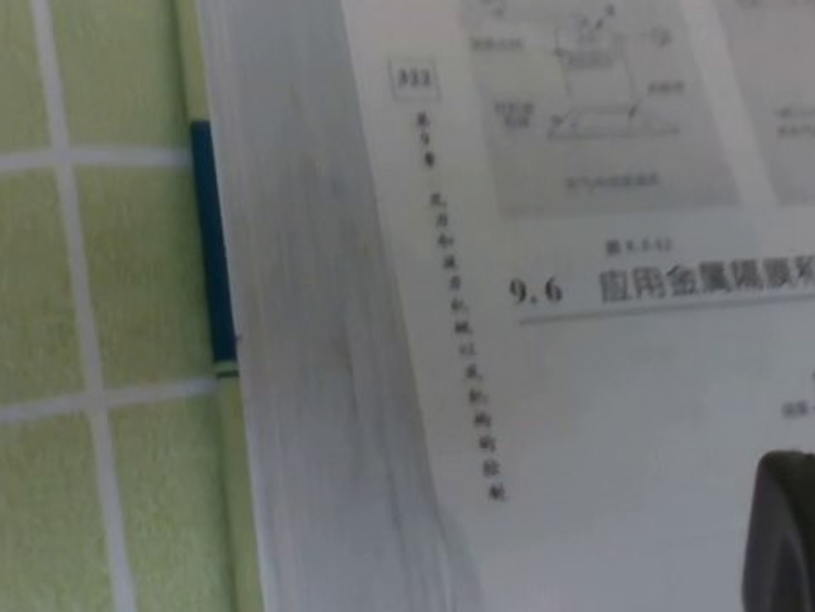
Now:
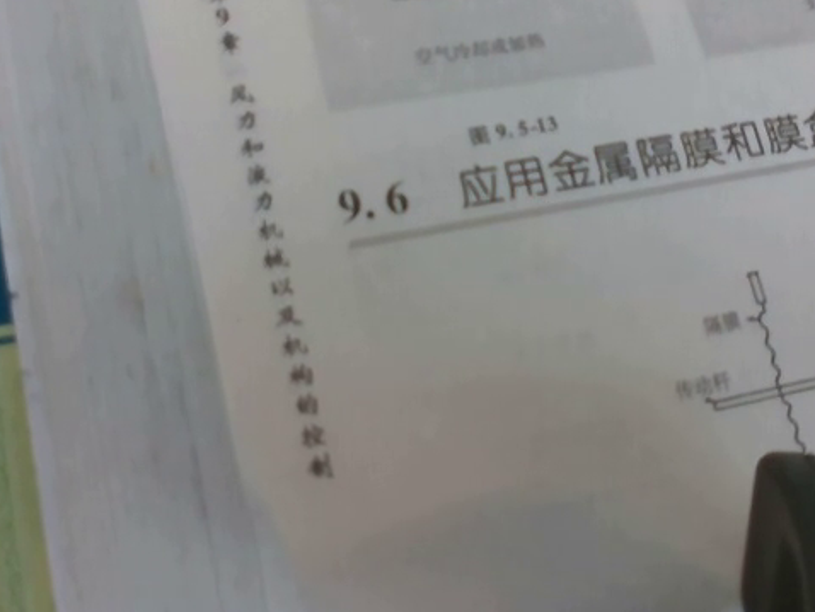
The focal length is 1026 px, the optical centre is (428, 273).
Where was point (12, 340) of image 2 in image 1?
[236, 373]
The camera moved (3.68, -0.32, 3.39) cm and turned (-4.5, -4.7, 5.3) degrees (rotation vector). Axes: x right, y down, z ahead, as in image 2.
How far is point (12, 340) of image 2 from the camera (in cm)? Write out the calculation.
Same point in image 1: (236, 373)
Lens distortion: small
Corrected for the turn = (236, 373) rotated by (4.5, 4.7, -5.3) degrees = (329, 305)
Disparity in x = 329 − 12 = 317 px
Pixels from centre = 329 − 428 = -99 px
Depth = (focal length × move right − pixels from centre × move ahead) / disparity = (1026 × 3.68 − (-99) × 3.39) / 317 = (3775.68 − (-335.61)) / 317 = 4111.29 / 317 = 13.0 cm
